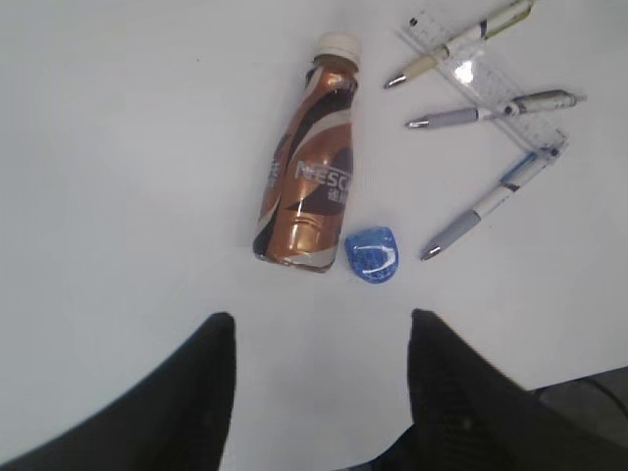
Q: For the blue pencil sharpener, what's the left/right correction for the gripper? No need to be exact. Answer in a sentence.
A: My estimate is 4cm to the right.
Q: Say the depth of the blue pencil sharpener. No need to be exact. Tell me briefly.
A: Depth: 36cm.
